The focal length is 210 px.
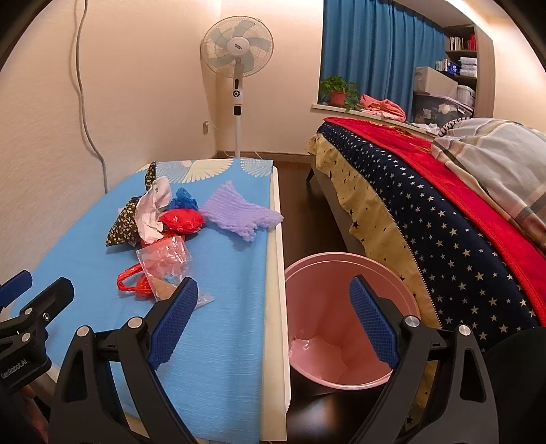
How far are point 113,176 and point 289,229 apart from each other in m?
0.77

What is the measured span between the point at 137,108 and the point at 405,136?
1134 mm

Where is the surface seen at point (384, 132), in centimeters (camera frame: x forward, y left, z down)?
(69.4, -44.2, -36.4)

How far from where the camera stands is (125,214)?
11.45 inches

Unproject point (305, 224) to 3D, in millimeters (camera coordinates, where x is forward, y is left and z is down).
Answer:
(1030, -159, -1)

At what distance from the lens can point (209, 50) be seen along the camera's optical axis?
2.897 feet

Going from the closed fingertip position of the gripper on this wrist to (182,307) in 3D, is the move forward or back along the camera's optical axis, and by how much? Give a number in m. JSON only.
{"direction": "back", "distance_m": 0.042}

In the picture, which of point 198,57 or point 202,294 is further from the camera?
point 198,57

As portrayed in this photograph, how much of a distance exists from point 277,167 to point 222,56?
0.93m

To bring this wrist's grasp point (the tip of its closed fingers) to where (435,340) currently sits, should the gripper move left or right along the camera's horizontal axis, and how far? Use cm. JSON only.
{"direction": "right", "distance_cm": 6.1}

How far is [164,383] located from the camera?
14.2 centimetres

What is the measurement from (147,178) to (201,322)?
29.3 cm

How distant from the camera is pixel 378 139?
540 millimetres

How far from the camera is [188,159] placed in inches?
41.49

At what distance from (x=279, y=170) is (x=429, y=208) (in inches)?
53.10

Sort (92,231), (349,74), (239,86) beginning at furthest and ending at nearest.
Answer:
(349,74) > (239,86) > (92,231)

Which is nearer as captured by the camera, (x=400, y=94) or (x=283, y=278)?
(x=283, y=278)

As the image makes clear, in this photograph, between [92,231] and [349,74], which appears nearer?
[92,231]

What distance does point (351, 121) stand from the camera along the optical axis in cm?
89.2

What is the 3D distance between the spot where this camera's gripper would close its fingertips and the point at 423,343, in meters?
0.09

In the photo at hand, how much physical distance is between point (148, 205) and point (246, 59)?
118.8 centimetres

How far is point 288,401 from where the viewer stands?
144 mm

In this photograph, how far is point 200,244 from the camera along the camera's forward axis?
322mm

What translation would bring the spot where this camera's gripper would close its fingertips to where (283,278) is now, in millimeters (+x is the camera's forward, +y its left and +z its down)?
(154, -13, 37)

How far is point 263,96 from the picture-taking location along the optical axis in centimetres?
134.4

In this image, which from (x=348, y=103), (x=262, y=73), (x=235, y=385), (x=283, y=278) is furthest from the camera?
(x=348, y=103)

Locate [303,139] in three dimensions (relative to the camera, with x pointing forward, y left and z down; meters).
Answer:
(1.561, -0.243, -0.676)
